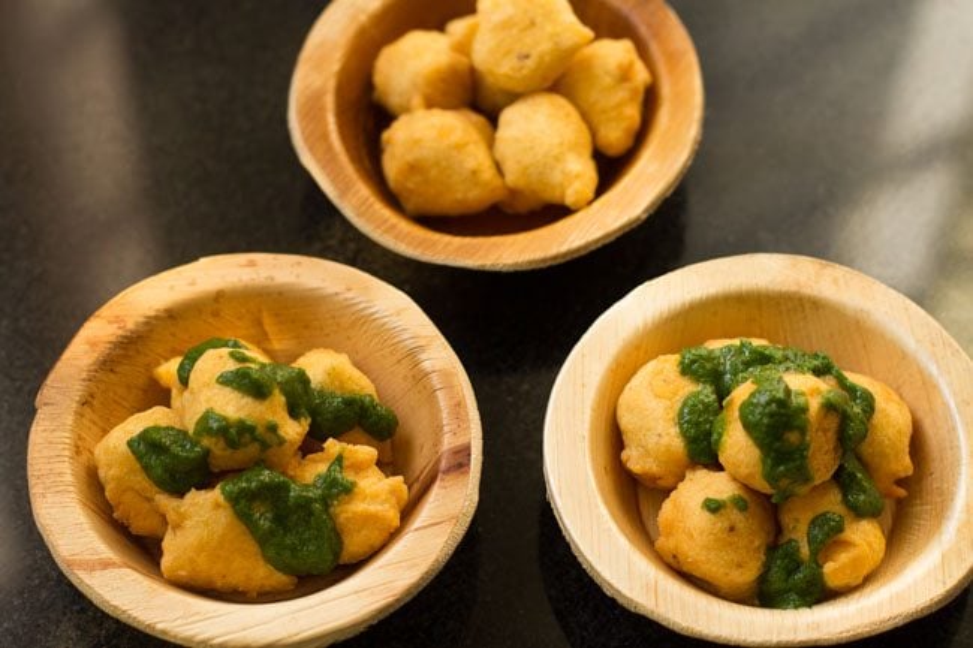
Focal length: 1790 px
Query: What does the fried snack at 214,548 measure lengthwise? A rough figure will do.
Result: 4 cm end to end.
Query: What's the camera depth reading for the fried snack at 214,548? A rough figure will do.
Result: I'd say 51 cm.
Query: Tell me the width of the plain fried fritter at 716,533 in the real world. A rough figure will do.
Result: I'd say 4 cm.
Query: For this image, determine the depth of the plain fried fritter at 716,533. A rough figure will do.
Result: I'd estimate 51 cm.
